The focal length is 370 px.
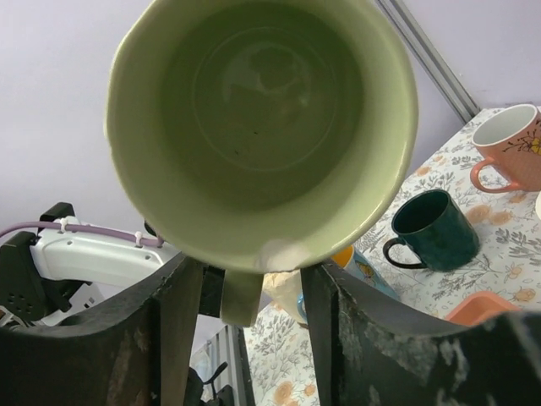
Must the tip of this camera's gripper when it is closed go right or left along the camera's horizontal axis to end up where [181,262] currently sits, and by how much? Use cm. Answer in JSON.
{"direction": "left", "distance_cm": 2.1}

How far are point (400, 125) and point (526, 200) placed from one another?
1.720 feet

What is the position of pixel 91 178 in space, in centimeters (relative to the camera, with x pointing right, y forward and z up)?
(-37.6, 74.8, 5.2)

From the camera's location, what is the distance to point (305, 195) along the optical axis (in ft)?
0.48

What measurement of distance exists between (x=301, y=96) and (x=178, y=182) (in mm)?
62

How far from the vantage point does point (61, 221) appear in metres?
0.41

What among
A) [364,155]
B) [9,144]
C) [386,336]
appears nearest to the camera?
[386,336]

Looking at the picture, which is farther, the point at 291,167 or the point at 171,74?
the point at 291,167

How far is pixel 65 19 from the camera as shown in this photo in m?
0.67

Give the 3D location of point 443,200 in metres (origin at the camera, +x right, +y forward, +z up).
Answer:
(0.241, 0.522, 0.003)

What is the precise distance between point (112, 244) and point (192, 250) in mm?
306

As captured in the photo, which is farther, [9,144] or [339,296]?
[9,144]

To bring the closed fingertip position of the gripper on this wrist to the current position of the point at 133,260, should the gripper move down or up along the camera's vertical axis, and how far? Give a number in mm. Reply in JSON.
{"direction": "down", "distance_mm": 40}

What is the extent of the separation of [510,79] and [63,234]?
2.516 ft

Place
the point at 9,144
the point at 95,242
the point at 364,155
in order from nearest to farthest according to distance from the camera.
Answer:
the point at 364,155 → the point at 95,242 → the point at 9,144

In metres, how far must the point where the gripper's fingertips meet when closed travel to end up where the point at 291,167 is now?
0.04

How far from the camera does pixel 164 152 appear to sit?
0.13 metres

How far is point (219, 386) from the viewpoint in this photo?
698 mm

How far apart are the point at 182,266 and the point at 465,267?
49.1 centimetres

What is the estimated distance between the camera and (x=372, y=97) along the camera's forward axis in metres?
0.12

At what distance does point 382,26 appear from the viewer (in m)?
0.09

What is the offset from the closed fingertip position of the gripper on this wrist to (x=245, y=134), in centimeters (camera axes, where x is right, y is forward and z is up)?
(-0.3, 1.0, 5.0)

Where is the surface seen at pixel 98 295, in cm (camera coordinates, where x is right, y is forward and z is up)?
(-23.4, 48.2, -12.6)

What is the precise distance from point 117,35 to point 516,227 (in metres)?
0.75

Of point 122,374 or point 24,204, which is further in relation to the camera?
point 24,204

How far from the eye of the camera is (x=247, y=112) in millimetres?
156

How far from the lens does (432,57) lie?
0.79m
